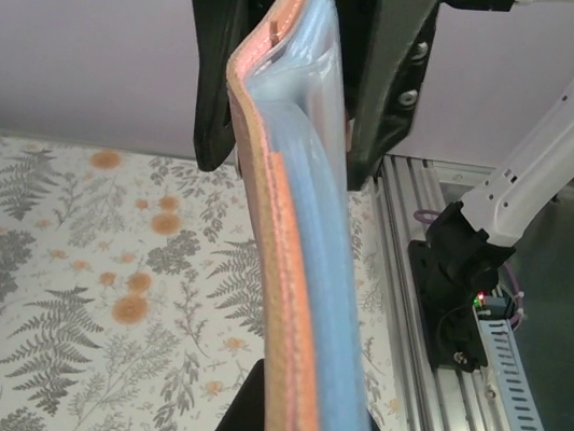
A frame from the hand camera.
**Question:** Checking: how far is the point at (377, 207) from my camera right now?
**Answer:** Approx. 29.5 inches

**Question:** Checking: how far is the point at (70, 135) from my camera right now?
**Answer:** Approx. 32.9 inches

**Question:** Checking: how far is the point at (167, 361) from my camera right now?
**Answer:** Approx. 20.3 inches

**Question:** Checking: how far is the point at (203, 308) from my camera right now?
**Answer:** Approx. 22.5 inches

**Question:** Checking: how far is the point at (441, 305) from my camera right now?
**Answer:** Approx. 23.0 inches

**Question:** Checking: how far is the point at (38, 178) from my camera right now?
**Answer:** Approx. 27.3 inches

